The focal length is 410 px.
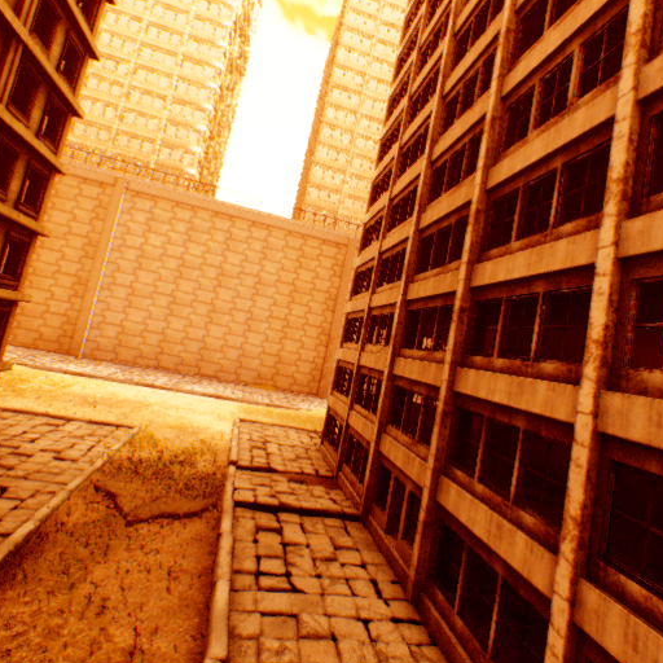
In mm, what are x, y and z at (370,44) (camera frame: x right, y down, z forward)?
(5829, -41938, 57556)

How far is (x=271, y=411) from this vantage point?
3411 cm

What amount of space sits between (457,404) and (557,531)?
4375mm

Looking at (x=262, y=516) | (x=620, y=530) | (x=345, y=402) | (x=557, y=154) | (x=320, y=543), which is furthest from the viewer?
(x=345, y=402)

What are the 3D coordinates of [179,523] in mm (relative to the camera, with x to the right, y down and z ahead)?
(-5027, 6338, 14457)

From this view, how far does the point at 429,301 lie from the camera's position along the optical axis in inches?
583

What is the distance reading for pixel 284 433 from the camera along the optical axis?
94.7ft

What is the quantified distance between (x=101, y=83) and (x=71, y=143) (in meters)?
8.53

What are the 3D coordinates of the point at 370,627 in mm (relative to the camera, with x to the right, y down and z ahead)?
(965, 6972, 10302)

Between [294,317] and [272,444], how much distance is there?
73.1 feet

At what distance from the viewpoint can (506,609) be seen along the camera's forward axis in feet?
37.6

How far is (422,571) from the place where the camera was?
1165cm

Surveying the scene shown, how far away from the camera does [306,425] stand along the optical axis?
3235 centimetres

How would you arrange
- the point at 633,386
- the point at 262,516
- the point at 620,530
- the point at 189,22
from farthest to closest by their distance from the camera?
the point at 189,22 → the point at 262,516 → the point at 620,530 → the point at 633,386

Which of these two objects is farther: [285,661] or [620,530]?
[620,530]

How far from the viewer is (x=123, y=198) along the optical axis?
42550 mm

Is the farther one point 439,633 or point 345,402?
point 345,402

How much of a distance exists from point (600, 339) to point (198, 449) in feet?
69.0

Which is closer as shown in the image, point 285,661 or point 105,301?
point 285,661

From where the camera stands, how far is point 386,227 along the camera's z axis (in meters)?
21.9

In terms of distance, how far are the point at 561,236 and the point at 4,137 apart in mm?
18761

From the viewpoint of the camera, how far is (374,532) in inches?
603

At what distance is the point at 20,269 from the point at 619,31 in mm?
22846
